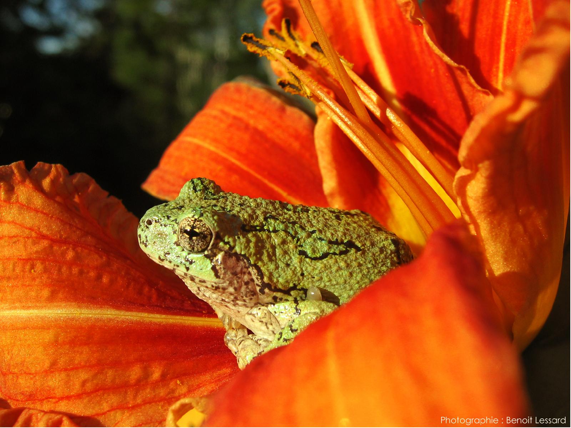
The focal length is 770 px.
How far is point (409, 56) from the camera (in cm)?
13.0
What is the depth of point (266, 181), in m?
0.14
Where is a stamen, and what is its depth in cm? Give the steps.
Position in the image: (369, 145)
Edges: (245, 34), (448, 221)
Size in the image = √((448 - 245)² + (221 - 34)²) = 276 px
Actual size ≈ 4.1 cm
Depth = focal length · actual size / size in the image = 770 · 4.1 / 276 = 11.4 cm
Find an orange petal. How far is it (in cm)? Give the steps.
Position in the image: (244, 149)
Edges: (167, 149), (314, 149)
Size in the image = 314 - 167 = 147 px
Actual size ≈ 2.8 cm
Depth = focal length · actual size / size in the image = 770 · 2.8 / 147 = 14.7 cm
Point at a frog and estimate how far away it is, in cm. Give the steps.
Position in the image: (268, 260)
Edges: (140, 244), (407, 262)
Size in the image = √((407 - 140)² + (262 - 244)²) = 268 px
Actual size ≈ 3.8 cm
Depth = focal length · actual size / size in the image = 770 · 3.8 / 268 = 10.9 cm
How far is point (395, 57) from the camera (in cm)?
13.1
